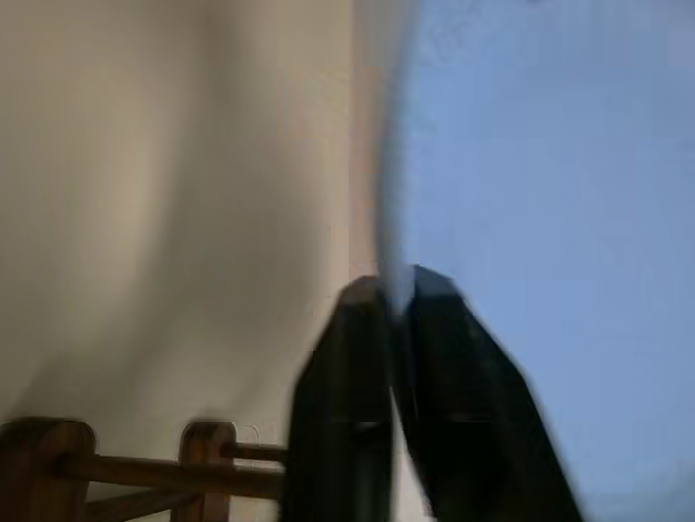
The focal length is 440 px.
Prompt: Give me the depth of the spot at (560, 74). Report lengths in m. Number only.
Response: 0.132

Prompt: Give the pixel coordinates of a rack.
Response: (127, 467)

